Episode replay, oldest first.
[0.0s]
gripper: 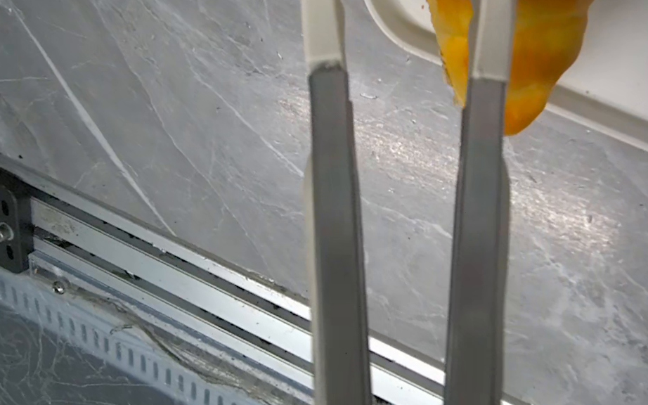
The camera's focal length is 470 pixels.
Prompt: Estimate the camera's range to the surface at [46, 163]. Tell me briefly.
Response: Estimated at 13.8 in.

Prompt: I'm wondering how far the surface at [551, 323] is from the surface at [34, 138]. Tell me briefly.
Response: 13.3 in or so.

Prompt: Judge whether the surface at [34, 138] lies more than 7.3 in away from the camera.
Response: Yes

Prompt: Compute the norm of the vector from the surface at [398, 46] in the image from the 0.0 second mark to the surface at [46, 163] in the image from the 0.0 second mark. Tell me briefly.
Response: About 10.4 in.

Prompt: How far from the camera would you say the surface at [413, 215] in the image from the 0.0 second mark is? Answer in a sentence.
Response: I'd estimate 9.5 in.

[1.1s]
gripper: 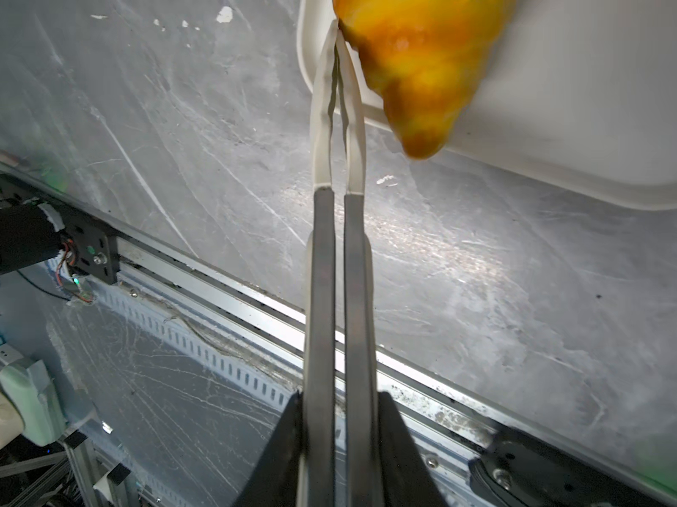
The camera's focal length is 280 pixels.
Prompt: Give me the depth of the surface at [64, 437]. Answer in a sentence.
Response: The camera is 23.3 in from the surface at [64, 437].

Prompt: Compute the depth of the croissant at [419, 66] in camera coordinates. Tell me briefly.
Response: Close to 4.1 in.

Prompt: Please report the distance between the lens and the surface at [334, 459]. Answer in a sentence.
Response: It's roughly 2.8 in from the lens.

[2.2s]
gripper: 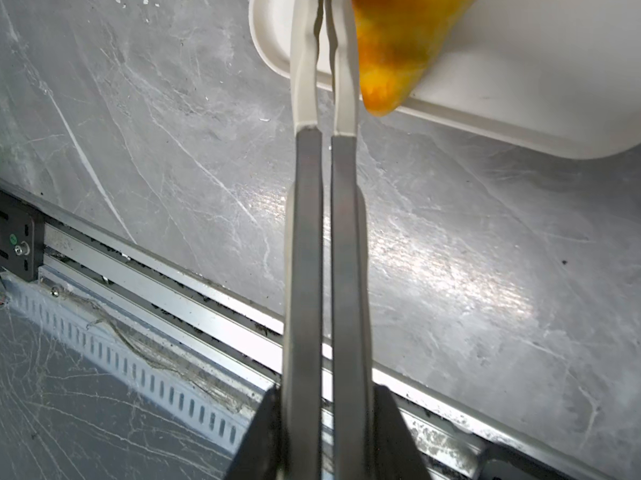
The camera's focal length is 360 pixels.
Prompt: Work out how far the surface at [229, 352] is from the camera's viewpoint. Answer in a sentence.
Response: I'd estimate 12.0 in.

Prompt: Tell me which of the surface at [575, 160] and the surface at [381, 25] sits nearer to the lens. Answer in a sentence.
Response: The closer one is the surface at [381, 25].

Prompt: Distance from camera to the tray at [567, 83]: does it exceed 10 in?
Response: No

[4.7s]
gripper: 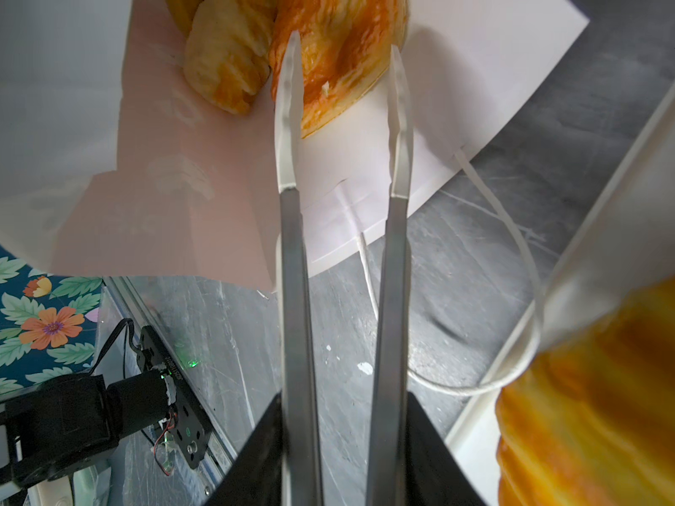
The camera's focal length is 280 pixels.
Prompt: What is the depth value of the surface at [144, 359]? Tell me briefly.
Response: Roughly 17.1 in.

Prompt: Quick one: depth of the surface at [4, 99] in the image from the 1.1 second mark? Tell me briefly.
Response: Depth: 12.1 in.

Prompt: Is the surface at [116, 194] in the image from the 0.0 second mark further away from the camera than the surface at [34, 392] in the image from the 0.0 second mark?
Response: No

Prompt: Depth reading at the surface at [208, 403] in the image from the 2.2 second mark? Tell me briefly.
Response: Looks like 12.5 in.

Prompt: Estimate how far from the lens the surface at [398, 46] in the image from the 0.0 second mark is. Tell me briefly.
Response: Looks like 7.8 in.

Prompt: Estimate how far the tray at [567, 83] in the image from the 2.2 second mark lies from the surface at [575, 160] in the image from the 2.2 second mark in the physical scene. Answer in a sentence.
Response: It comes to 1.4 in.

